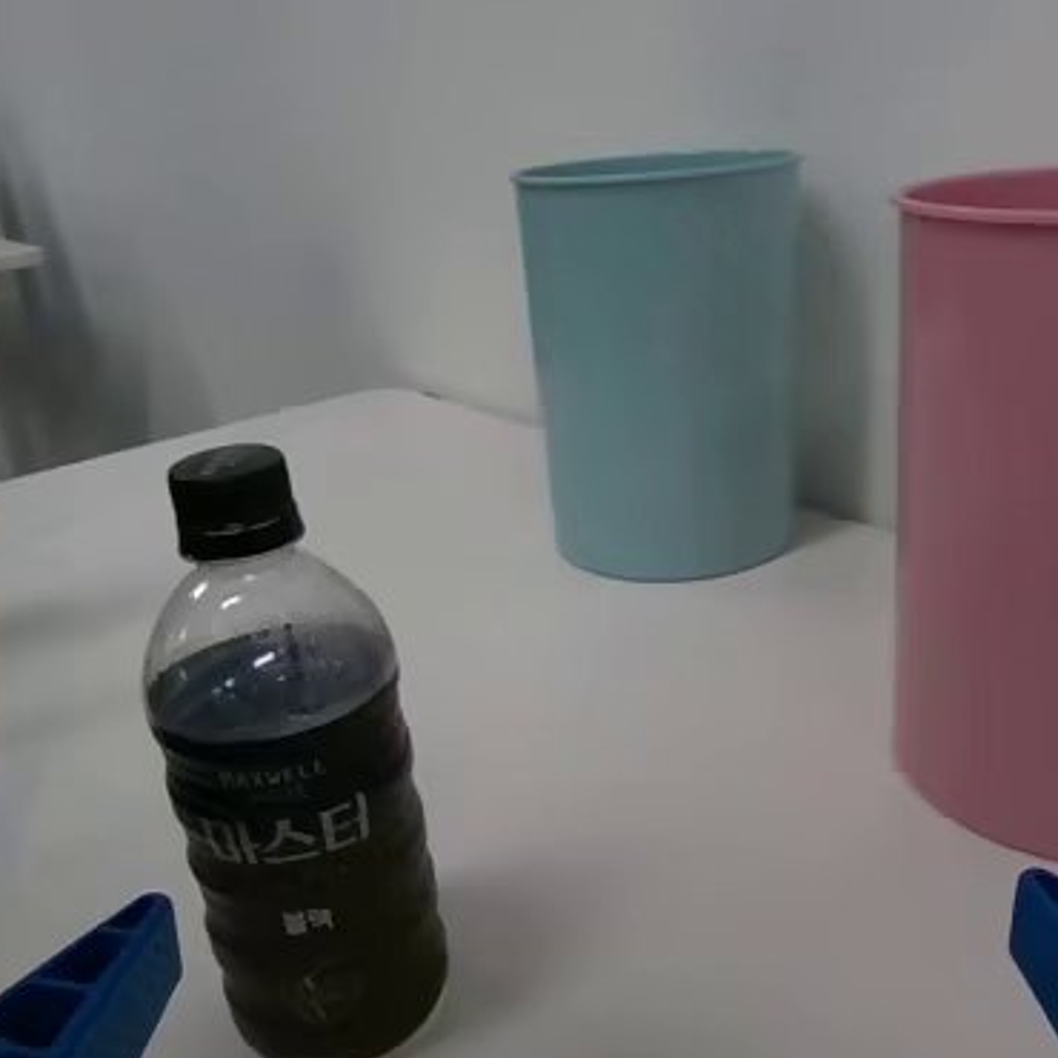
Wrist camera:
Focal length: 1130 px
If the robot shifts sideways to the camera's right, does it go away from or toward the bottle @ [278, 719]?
away from

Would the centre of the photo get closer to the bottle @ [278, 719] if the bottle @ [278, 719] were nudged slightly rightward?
yes

